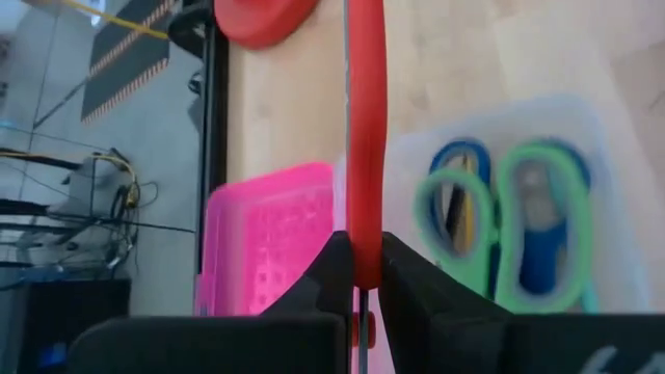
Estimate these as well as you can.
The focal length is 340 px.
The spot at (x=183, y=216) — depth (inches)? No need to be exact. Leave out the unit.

74

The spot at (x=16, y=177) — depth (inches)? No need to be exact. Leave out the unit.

133

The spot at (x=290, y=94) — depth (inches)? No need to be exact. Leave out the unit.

12

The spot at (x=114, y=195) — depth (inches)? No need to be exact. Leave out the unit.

95

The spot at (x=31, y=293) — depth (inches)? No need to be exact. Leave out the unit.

65

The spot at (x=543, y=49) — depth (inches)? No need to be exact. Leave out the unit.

7

